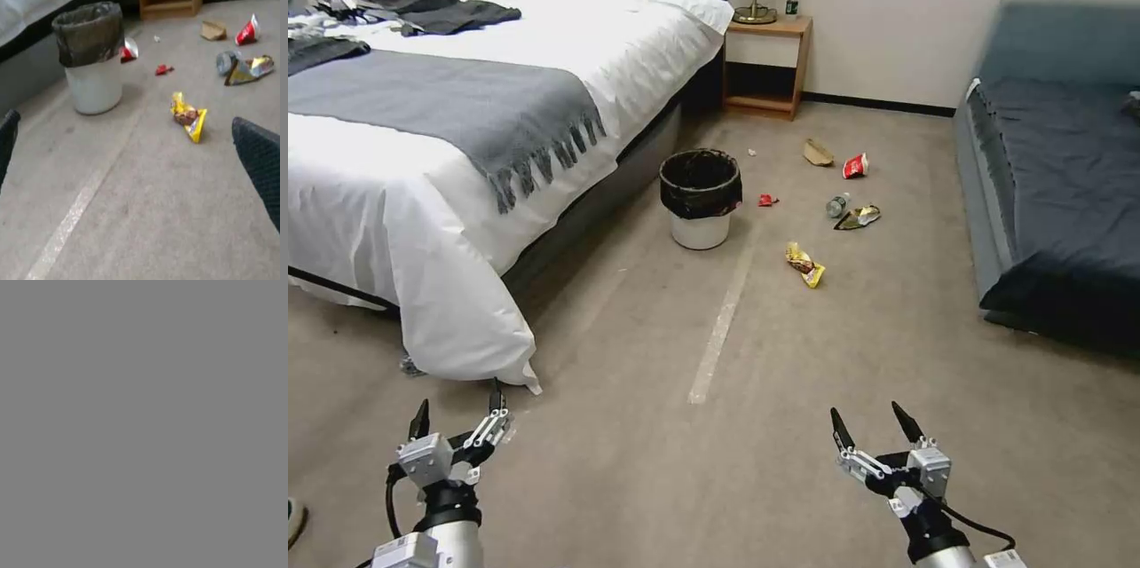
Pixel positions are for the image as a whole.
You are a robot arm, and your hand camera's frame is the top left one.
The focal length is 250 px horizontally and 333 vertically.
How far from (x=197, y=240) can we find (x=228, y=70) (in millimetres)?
627

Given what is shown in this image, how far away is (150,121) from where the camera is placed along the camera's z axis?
835 millimetres

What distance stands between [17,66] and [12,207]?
22.95 inches

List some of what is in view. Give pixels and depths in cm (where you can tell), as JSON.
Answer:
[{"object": "red-and-white cup", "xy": [128, 49]}, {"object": "can", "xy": [93, 56], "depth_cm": 81.2}, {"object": "yellow wrapper", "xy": [190, 116], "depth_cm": 76.0}]

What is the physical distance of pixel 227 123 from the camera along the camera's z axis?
77.9 cm

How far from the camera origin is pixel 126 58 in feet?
4.164

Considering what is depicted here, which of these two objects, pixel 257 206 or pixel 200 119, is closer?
pixel 257 206

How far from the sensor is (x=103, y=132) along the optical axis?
820 mm

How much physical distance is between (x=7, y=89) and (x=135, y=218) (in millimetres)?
766

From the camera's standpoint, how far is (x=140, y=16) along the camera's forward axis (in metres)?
1.929

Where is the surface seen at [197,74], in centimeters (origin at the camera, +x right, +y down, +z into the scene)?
(23.1, -20.2, 105.5)

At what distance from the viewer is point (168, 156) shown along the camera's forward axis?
691mm

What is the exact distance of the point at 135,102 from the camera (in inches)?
37.13

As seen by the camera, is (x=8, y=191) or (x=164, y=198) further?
(x=8, y=191)

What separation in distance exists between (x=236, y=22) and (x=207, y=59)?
46.3 cm

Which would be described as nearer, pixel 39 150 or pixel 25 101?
pixel 39 150

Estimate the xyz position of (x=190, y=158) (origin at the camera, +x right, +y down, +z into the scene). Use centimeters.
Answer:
(12.7, 3.5, 67.8)

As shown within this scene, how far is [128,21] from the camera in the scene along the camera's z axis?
1882mm
